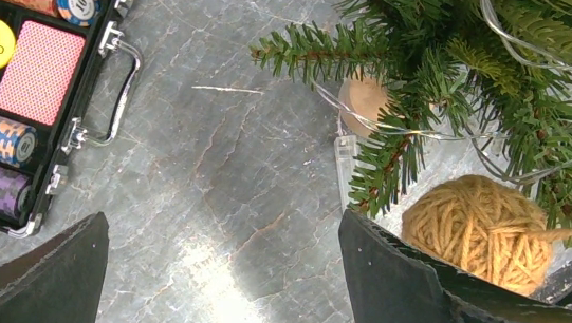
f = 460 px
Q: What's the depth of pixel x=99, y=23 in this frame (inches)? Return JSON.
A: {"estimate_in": 15.7}
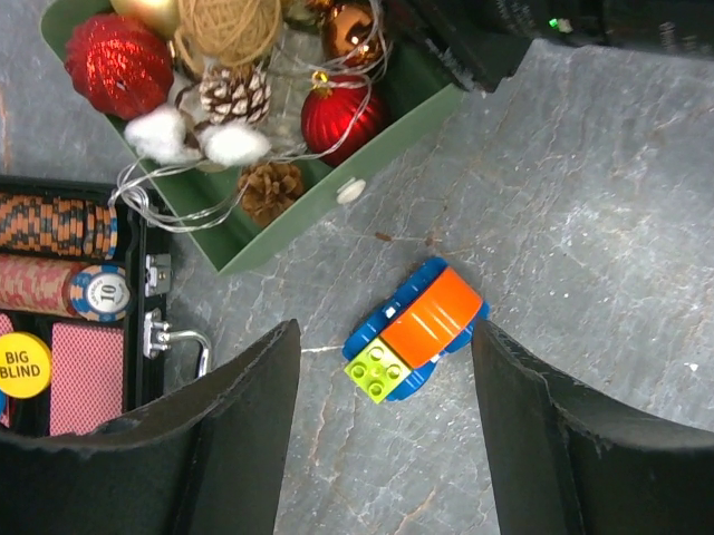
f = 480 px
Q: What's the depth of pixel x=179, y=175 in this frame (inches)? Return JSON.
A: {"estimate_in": 12.5}
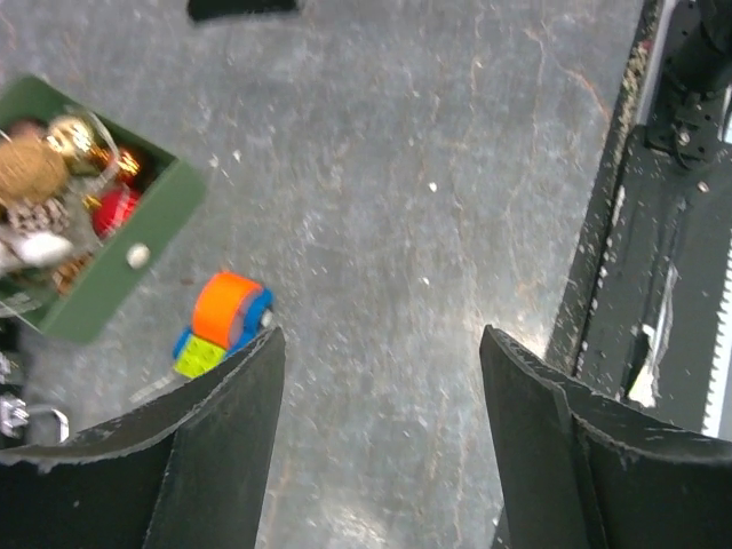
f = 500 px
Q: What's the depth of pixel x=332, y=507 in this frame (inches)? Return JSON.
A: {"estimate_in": 16.2}
